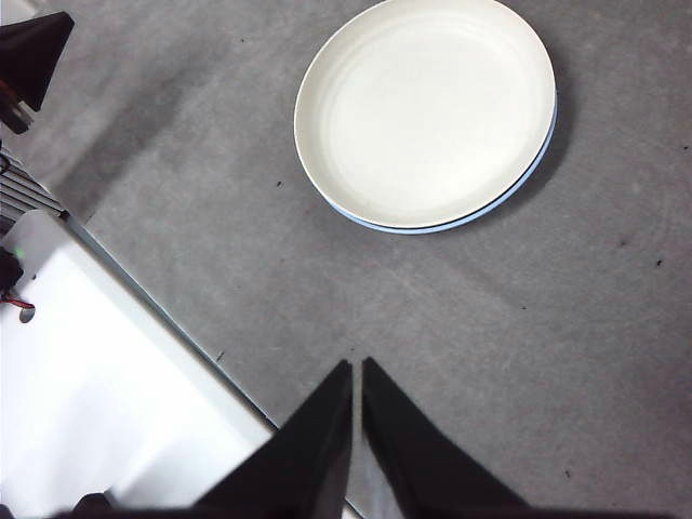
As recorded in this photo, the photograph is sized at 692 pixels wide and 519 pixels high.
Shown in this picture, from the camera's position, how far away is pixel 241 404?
37.8cm

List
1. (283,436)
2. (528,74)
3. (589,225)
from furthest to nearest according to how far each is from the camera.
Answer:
(528,74)
(589,225)
(283,436)

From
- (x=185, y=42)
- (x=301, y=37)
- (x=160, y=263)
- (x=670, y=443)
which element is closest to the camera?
(x=670, y=443)

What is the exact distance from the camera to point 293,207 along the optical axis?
425 mm

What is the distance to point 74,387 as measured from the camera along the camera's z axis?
43.1 centimetres

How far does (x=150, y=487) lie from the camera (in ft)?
1.241

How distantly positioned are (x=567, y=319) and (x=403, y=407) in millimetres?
267

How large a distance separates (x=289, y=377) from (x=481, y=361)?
144mm

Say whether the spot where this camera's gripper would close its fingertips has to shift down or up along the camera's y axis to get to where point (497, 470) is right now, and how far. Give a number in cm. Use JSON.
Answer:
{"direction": "down", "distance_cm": 10.6}

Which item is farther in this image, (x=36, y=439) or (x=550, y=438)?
(x=36, y=439)

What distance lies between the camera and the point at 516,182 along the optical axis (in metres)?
0.338

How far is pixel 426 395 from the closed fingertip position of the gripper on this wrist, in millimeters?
232

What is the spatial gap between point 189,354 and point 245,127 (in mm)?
218

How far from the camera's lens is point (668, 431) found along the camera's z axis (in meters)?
0.290

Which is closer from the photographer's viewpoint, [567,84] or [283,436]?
[283,436]

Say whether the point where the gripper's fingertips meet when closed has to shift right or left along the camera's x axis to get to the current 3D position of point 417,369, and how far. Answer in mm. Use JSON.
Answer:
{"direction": "right", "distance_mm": 44}

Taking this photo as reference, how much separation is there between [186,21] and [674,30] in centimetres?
47.4

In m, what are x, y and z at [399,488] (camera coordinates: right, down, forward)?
(0.007, 0.035, 0.074)

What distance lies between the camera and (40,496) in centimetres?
40.6

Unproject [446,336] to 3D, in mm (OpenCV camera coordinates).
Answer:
(65, 56, 348)

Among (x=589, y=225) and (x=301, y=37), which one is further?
(x=301, y=37)

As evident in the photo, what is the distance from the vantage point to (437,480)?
0.072m

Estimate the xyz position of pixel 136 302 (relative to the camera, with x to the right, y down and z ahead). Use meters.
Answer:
(-0.197, 0.040, 0.442)

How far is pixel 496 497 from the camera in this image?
0.068 m

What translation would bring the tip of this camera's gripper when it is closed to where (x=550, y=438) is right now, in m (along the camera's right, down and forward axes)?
(0.122, 0.084, 0.185)

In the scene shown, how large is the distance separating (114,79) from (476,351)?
0.494 metres

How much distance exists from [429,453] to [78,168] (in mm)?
555
